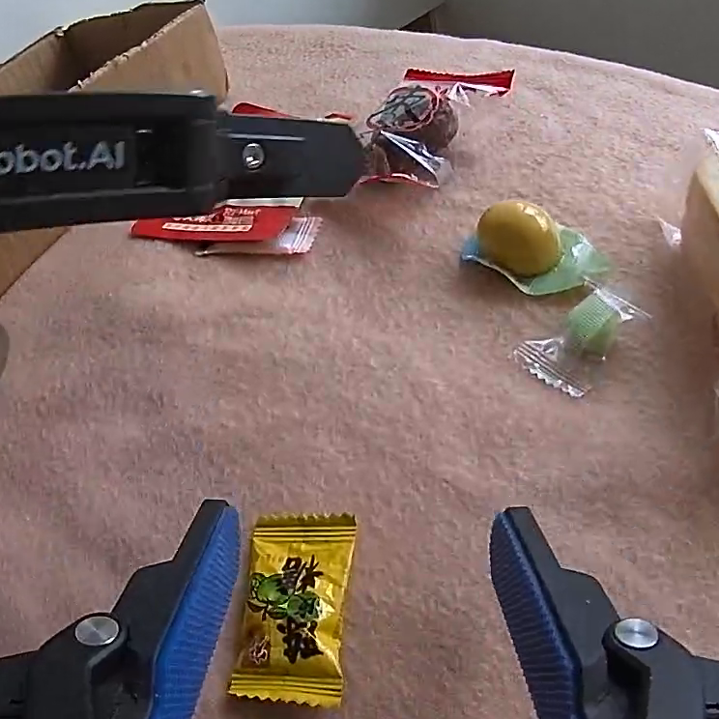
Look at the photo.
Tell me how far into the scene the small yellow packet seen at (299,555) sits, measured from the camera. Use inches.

approximately 5.5 inches

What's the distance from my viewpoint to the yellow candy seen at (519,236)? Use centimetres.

approximately 18.8 centimetres

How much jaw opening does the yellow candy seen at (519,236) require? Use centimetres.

approximately 2.9 centimetres

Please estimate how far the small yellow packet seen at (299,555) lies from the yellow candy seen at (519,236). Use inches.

approximately 4.8 inches

